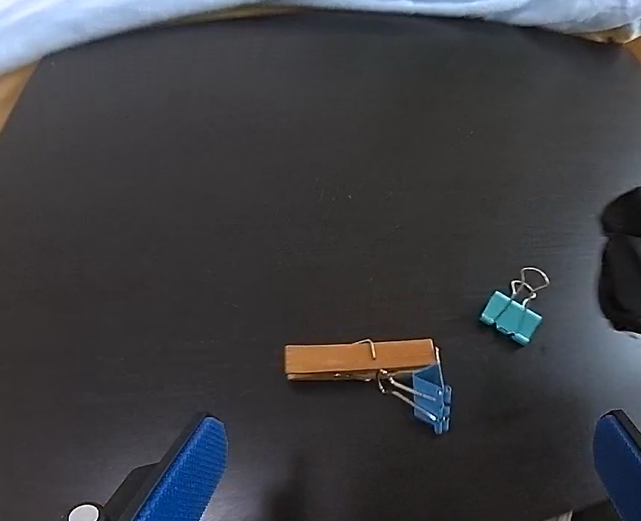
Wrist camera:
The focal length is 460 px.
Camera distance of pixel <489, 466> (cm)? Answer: 16.2 cm
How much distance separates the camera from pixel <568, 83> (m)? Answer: 0.314 m
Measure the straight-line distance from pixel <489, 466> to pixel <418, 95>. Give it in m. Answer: 0.233 m
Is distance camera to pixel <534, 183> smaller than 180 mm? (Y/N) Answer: N
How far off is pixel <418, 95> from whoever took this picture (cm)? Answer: 28.8 cm
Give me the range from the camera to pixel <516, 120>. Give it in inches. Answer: 11.0 in
